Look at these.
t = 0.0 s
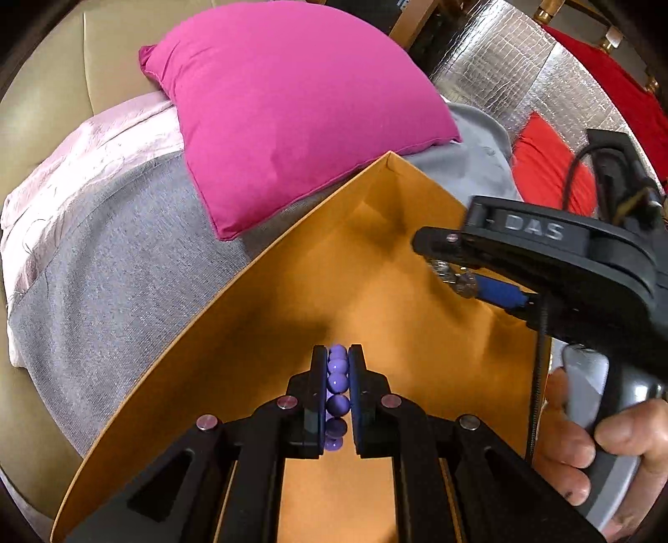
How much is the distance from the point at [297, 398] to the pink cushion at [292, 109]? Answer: 17.9 cm
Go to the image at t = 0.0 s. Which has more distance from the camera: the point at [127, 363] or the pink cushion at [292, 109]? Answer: the pink cushion at [292, 109]
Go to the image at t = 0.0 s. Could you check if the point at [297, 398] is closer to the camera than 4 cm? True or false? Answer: false
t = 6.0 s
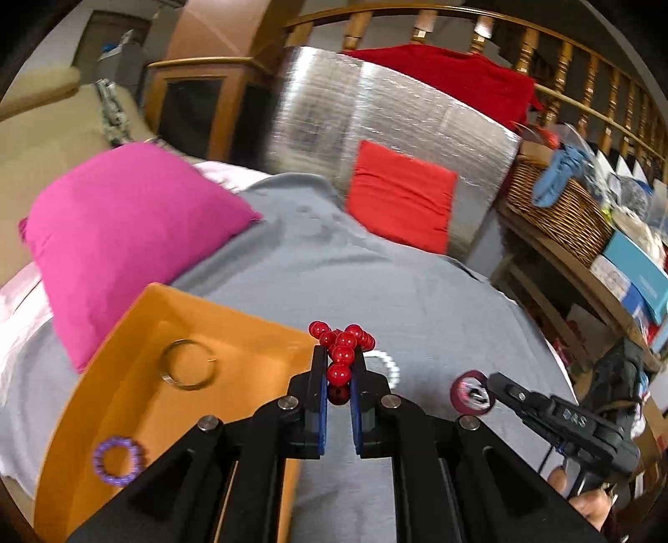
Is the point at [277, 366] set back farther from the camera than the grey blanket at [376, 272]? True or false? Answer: false
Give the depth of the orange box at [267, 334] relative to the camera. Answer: 25.1 cm
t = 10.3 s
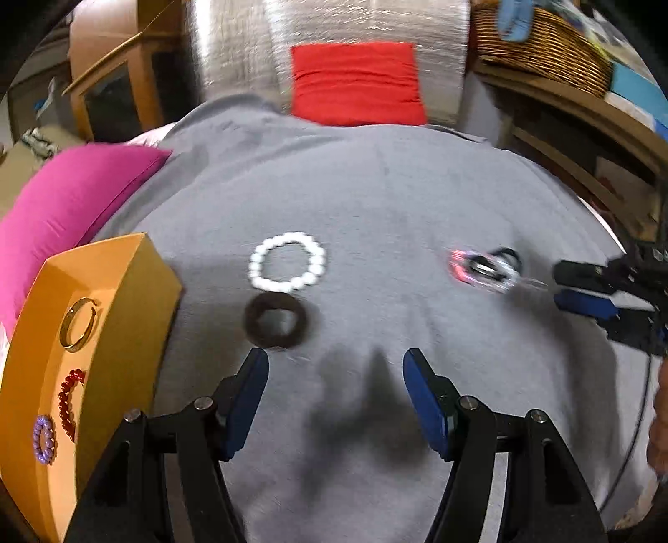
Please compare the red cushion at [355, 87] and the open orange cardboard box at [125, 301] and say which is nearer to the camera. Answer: the open orange cardboard box
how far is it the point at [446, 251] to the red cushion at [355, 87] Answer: 65.2 cm
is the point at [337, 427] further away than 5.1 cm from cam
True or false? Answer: true
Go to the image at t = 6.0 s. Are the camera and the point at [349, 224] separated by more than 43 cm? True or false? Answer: true
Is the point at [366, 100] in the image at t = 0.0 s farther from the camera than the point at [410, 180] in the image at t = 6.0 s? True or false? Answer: false
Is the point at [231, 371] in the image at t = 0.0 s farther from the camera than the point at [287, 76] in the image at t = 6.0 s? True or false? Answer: false
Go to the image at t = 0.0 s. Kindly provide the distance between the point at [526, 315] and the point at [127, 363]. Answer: 25.8 cm
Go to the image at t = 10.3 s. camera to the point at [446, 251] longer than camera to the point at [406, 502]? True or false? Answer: true
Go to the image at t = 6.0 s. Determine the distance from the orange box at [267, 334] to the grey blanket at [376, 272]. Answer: 33.3 cm
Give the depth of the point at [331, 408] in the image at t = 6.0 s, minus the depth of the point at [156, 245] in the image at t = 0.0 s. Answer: 11.1 cm
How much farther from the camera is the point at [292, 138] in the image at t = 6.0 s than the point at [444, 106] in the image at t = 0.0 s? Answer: 60.0 cm
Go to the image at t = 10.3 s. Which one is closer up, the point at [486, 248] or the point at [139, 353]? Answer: the point at [139, 353]
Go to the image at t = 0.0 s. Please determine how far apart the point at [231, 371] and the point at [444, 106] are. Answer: 41.0 cm
